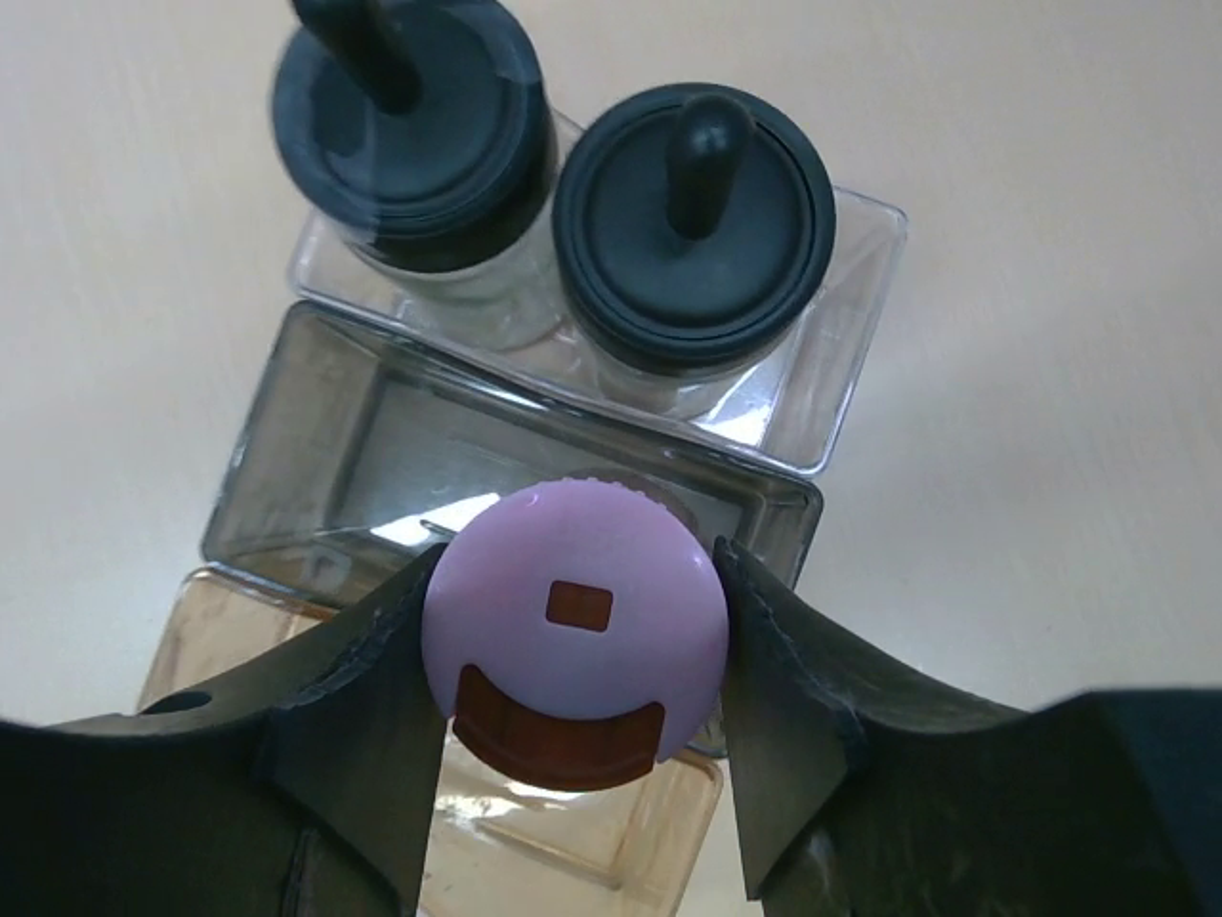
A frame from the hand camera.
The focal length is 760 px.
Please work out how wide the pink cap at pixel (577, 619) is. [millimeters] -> 47 millimeters
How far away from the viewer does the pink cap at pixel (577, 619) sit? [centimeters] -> 11.3 centimeters
